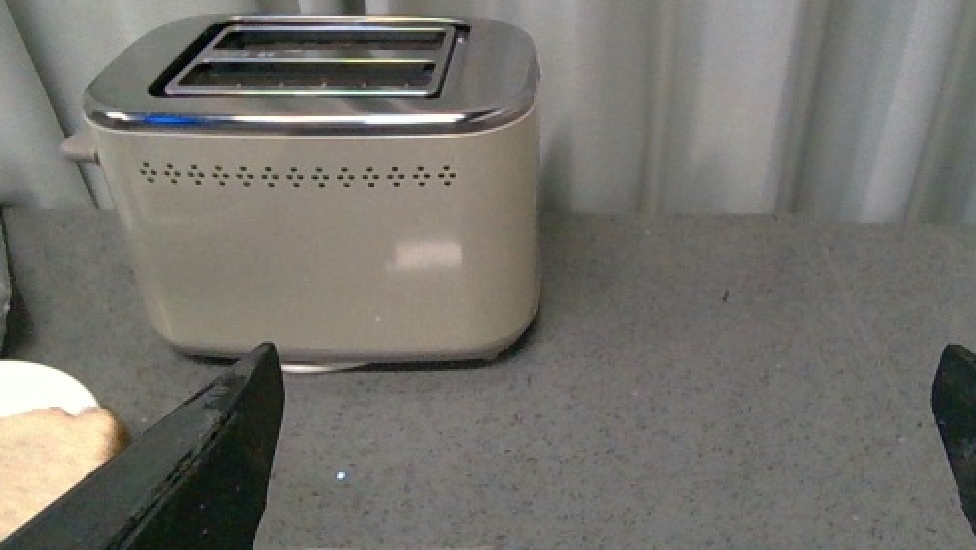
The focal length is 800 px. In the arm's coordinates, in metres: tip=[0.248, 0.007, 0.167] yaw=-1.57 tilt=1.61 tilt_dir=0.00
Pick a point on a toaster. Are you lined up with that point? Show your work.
Toaster: pixel (317, 186)
Spot straight below the gripper: below the image
Gap right in the image ≈ -0.124 m
Gap up in the image ≈ 0.296 m
Image right, in the arm's axes = (cos(yaw), sin(yaw)) = (cos(-1.57), sin(-1.57)) = (0.001, -1.000)
Image up, in the arm's axes = (-sin(yaw), cos(yaw)) = (1.000, 0.001)
Move = gap right × image right + gap up × image up = -0.124 × (0.001, -1.000) + 0.296 × (1.000, 0.001) = (0.296, 0.124) m
Goal = tip + move = (0.248, 0.007) + (0.296, 0.124) = (0.544, 0.131) m
Length of the move = √(0.296² + 0.124²) = 0.321 m
Lined up (within 0.02 m)? 0.321 ≥ 0.02, so no
